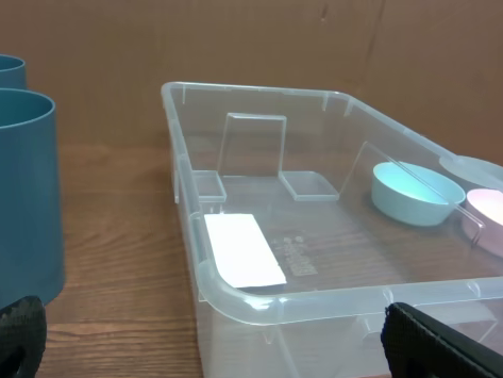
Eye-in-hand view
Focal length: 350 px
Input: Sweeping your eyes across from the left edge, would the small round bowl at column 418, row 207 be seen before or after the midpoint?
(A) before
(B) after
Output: B
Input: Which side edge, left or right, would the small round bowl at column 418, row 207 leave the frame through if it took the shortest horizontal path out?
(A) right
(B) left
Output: A
